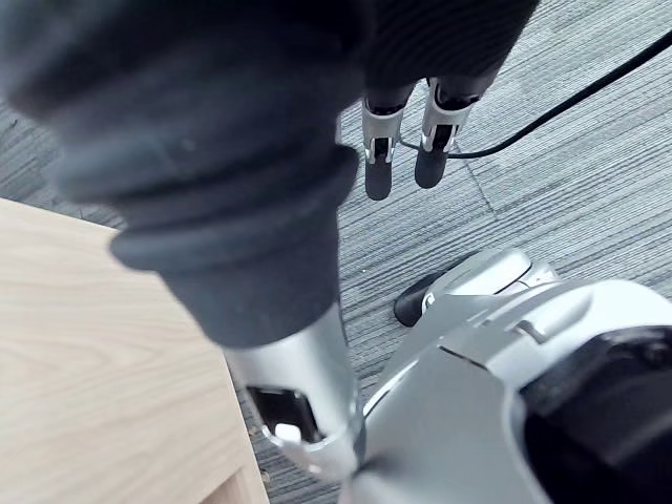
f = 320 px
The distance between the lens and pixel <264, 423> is 0.077 m.
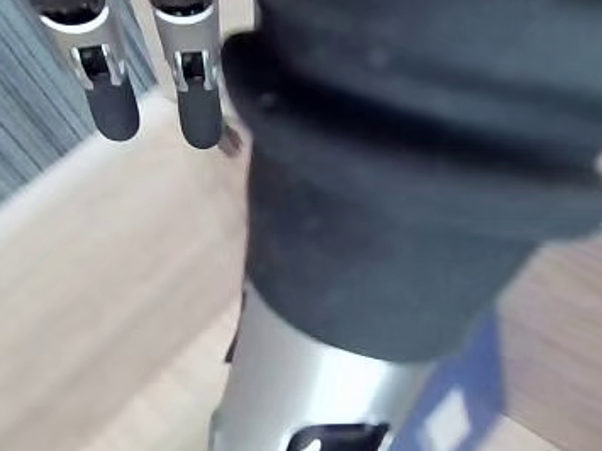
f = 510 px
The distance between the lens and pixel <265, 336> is 0.088 m.
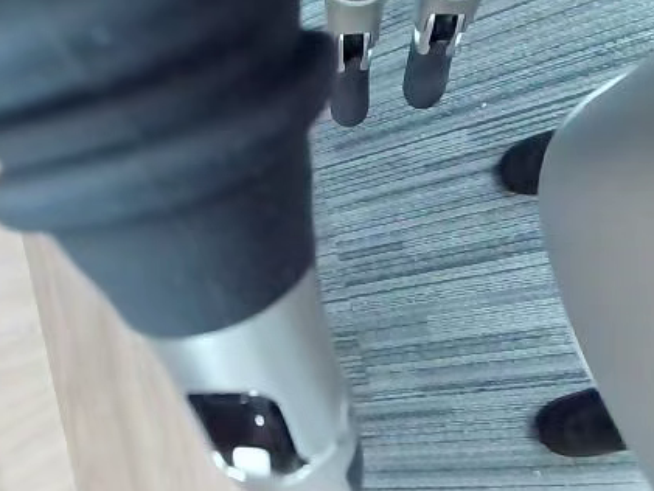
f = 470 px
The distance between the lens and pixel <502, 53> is 0.562 m.
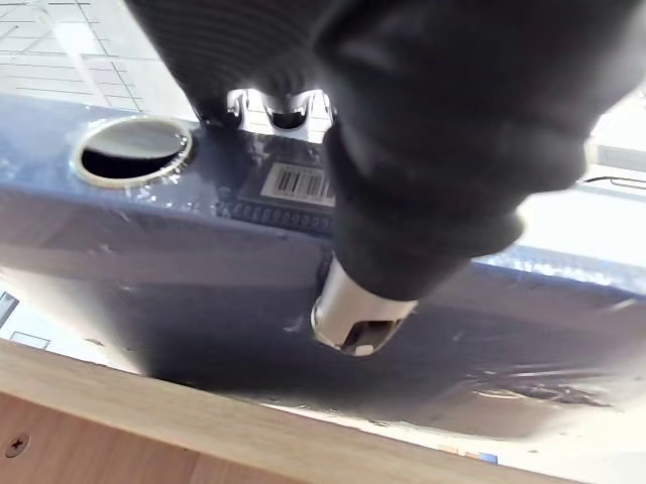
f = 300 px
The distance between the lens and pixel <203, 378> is 0.204 m.
